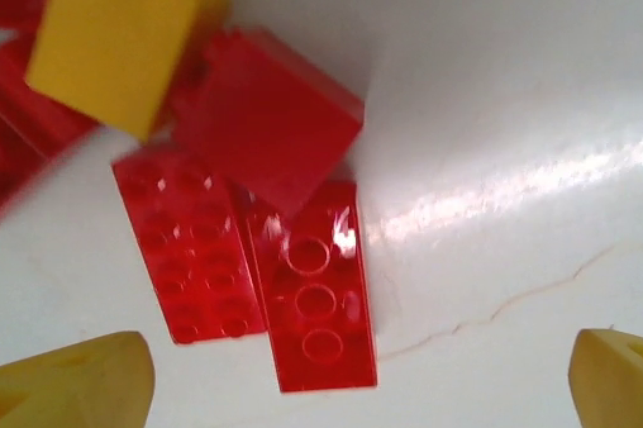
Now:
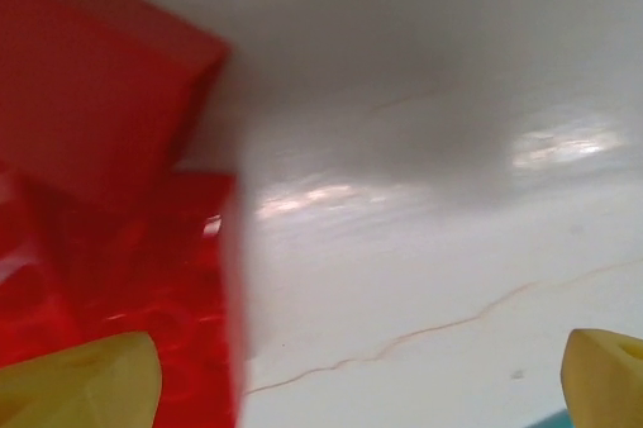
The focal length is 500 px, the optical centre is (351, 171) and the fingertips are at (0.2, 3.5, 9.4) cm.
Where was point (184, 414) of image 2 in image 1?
[337, 372]
